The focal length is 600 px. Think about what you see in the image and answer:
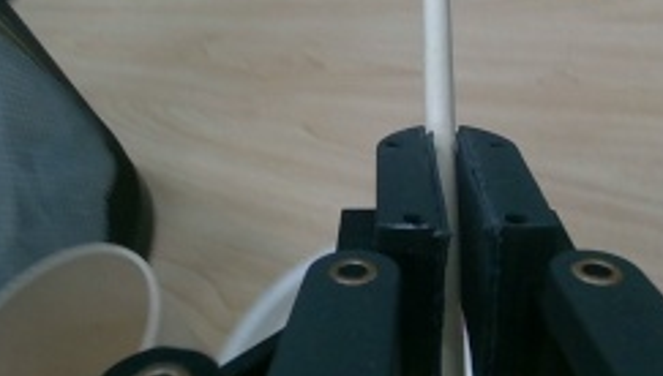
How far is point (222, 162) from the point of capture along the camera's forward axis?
356 millimetres

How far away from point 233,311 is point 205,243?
0.157 ft

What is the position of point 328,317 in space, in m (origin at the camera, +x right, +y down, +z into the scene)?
(0.000, 0.013, 0.064)

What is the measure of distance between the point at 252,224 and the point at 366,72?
11.7 cm

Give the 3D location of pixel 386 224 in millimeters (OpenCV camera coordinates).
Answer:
(7, 5, 77)

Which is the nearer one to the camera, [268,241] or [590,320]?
[590,320]

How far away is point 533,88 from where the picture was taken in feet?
0.992

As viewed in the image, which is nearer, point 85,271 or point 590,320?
point 590,320

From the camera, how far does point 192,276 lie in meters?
0.311

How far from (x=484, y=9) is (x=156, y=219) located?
232 mm

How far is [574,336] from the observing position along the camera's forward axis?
0.202 feet

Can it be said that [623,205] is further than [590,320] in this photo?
Yes

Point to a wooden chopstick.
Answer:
(437,17)

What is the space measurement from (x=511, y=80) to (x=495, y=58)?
0.073ft

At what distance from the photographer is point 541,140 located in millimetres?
280

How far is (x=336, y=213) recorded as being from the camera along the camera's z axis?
0.300 meters

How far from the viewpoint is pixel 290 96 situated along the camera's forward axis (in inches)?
14.63

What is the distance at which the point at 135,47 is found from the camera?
0.479 m
